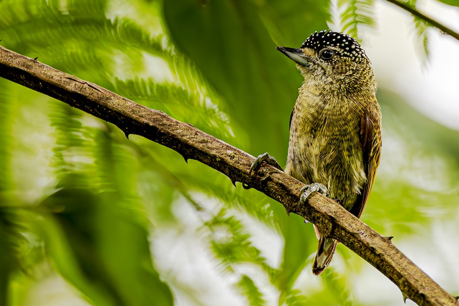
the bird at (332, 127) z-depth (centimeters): 26
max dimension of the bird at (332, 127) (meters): 0.09
